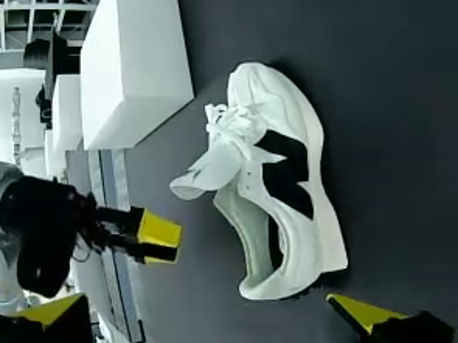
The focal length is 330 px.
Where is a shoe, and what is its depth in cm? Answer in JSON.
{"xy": [258, 165], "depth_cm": 34.0}
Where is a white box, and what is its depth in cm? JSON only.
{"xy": [134, 59], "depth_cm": 53.9}
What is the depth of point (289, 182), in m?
0.34
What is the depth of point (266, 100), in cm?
36.2
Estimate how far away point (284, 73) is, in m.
0.40
